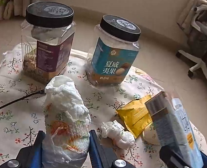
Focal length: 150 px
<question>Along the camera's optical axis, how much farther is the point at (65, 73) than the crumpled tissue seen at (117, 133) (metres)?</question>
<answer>roughly 0.103 m</answer>
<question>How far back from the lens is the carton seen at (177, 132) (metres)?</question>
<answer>roughly 0.157 m</answer>
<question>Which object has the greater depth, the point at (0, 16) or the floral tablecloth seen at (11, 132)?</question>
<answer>the point at (0, 16)</answer>
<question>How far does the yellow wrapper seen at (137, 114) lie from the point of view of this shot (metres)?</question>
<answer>roughly 0.327 m</answer>
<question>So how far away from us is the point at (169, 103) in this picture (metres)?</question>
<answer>roughly 0.169 m</answer>
